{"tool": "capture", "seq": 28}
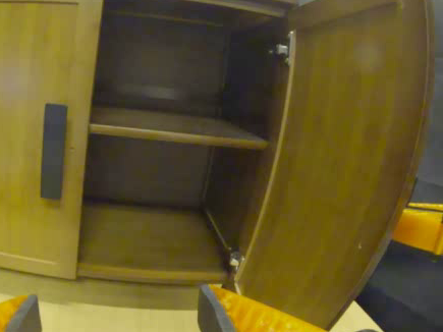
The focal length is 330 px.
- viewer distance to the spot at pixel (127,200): 926 mm
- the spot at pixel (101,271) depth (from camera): 584 mm
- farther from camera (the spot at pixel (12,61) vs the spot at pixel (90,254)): The spot at pixel (90,254)
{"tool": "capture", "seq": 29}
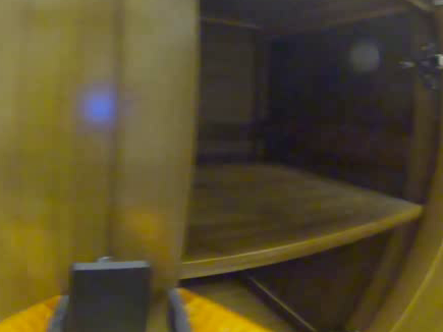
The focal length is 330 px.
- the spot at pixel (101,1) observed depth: 129 mm
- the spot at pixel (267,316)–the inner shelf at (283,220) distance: 392 mm
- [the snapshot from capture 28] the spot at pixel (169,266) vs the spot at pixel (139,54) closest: The spot at pixel (169,266)
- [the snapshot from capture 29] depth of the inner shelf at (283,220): 280 mm
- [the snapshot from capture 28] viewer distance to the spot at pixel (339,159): 398 mm
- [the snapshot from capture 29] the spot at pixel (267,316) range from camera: 562 mm
